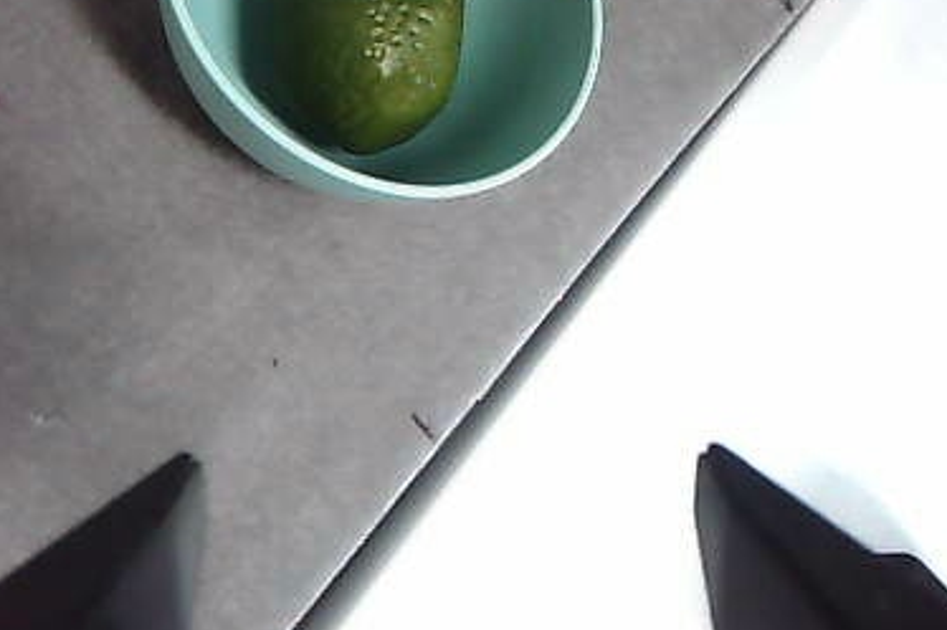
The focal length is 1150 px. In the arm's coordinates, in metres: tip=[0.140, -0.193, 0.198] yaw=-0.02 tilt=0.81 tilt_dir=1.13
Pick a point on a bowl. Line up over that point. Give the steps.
Bowl: at (533, 21)
Going straight down, the gripper lands at: (163, 578)
Gap right in the picture ≈ 0.084 m
Gap up in the picture ≈ 0.151 m
Picture right, in the arm's axes = (cos(yaw), sin(yaw)) = (cos(-0.02), sin(-0.02)) = (1.000, -0.020)
Picture up, in the arm's axes = (-sin(yaw), cos(yaw)) = (0.020, 1.000)
Move = gap right * picture right + gap up * picture up = 0.084 * (1.000, -0.020) + 0.151 * (0.020, 1.000) = (0.087, 0.149) m
Goal = tip + move = (0.140, -0.193) + (0.087, 0.149) = (0.227, -0.044) m
Length of the move = sqrt(0.087^2 + 0.149^2) = 0.173 m
Lined up before the move (within 0.02 m)? 0.173 >= 0.02, so no
